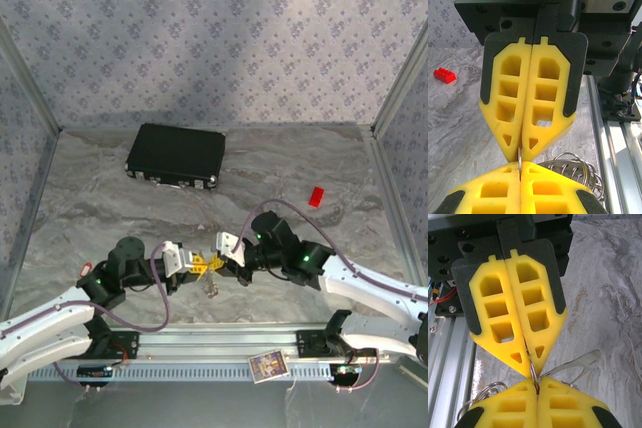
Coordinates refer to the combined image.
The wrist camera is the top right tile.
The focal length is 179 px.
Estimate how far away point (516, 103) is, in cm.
9.3
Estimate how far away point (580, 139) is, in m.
0.320
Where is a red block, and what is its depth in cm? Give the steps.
Pixel: (444, 75)
Endpoints: (433, 71), (456, 80)
Apparent size = sqrt((456 - 433)**2 + (80 - 71)**2) = 25 px
Real size ~ 7.1 cm
Distance from the camera = focal length * real size / apparent size = 179 * 7.1 / 25 = 50.8 cm
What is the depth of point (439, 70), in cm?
51.2
